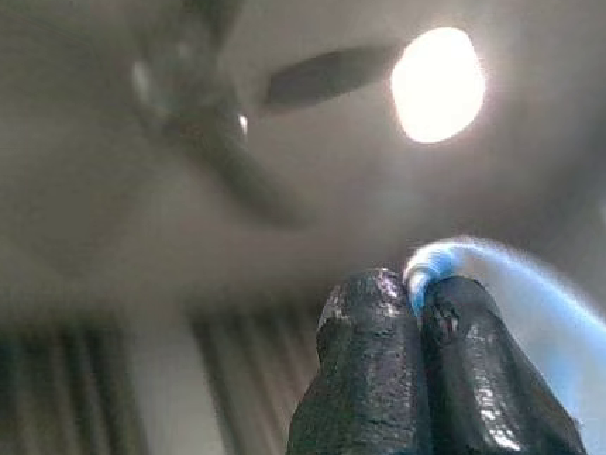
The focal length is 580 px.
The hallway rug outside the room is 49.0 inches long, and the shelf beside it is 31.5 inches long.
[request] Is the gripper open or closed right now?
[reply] The gripper is closed, with its two dark fingers pinched together around something light blue.
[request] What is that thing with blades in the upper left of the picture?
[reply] It is a ceiling fan.
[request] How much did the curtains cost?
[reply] I can't tell from the photo.
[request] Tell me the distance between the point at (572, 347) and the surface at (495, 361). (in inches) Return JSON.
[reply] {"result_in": 2.1}
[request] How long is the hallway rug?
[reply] The hallway rug is 49.0 inches long.
